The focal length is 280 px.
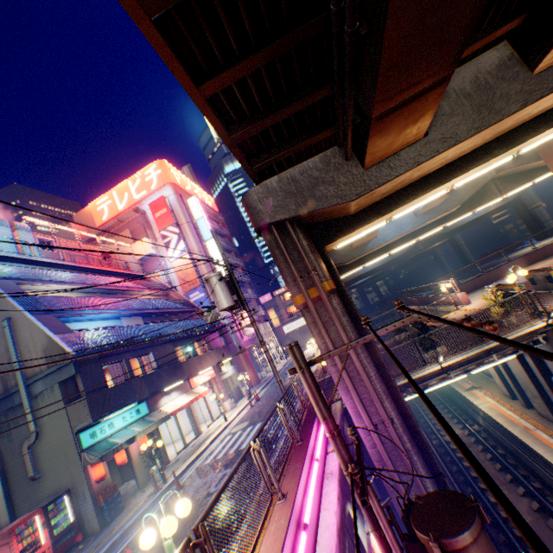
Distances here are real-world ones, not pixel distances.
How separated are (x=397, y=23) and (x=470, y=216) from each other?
4506cm

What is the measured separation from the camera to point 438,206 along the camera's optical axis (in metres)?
21.5

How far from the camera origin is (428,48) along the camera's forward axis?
5.38 metres

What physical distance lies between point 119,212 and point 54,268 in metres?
19.1

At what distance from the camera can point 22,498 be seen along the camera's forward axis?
12820mm

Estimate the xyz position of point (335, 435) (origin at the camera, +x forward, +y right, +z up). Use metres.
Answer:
(4.02, 0.86, -2.30)

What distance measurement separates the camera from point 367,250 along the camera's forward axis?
2241 cm

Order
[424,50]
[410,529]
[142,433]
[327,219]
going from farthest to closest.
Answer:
[142,433] → [327,219] → [424,50] → [410,529]

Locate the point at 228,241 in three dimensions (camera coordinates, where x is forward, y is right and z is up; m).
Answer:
(49.09, -8.51, 6.21)

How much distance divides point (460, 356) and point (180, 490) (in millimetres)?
13795

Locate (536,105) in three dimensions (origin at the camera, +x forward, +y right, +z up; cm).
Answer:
(844, 792, 521)

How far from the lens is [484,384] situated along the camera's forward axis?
2139cm

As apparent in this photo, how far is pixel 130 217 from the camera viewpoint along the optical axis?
1457 inches

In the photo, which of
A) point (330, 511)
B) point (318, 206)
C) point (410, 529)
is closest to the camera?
point (410, 529)

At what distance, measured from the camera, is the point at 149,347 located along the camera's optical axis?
19.7 m

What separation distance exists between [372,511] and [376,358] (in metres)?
6.44

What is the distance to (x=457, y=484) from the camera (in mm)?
15422

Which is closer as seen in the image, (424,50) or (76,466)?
(424,50)

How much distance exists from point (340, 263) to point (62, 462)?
20470mm

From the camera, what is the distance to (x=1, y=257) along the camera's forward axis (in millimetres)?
18781

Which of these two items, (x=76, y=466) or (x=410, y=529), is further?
(x=76, y=466)

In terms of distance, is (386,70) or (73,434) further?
(73,434)

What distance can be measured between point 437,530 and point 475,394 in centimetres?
2221
